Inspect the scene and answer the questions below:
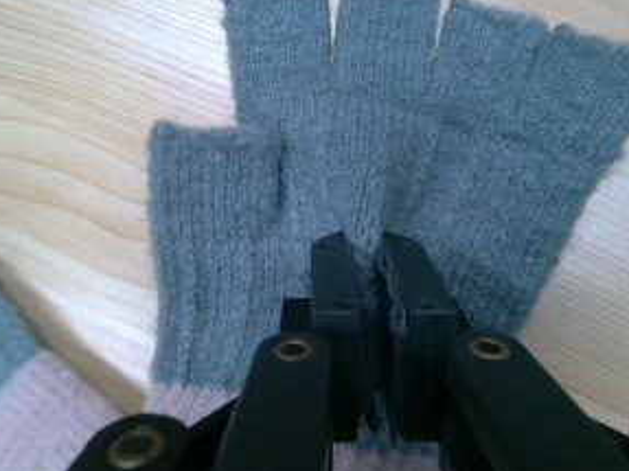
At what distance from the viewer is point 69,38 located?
205mm

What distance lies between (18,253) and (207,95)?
0.10 m

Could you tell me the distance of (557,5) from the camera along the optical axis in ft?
0.60

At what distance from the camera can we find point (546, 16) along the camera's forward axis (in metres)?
0.18

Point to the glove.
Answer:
(408, 139)

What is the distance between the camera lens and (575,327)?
0.17 metres

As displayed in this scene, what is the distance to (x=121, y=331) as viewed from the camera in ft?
0.60

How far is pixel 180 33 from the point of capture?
199mm

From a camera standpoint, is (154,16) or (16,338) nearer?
(16,338)

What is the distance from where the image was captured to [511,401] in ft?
0.19

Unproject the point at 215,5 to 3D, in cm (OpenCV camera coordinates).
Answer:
(-4.1, -9.6, 19.9)

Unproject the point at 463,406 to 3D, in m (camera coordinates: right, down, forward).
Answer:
(0.020, 0.023, 0.063)

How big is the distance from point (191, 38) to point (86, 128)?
0.187 ft

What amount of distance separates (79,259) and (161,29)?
0.330ft

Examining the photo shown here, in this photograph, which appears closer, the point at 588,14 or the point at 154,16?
the point at 588,14

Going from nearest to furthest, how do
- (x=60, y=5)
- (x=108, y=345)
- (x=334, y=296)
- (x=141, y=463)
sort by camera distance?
(x=141, y=463) → (x=334, y=296) → (x=108, y=345) → (x=60, y=5)

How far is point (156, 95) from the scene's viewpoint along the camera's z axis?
0.20 metres

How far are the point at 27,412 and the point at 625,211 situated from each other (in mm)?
226
